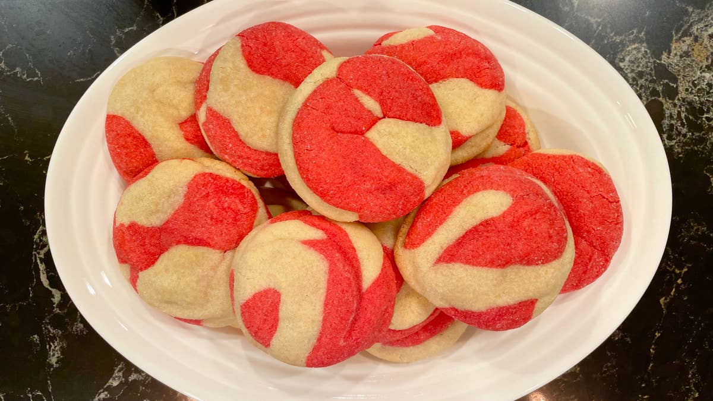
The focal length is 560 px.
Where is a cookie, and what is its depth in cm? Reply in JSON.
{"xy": [488, 248], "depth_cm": 21.9}
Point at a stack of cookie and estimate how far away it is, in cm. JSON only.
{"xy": [348, 197], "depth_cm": 21.9}
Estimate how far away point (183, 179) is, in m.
0.236
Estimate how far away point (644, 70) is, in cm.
31.9
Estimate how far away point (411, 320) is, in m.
0.248
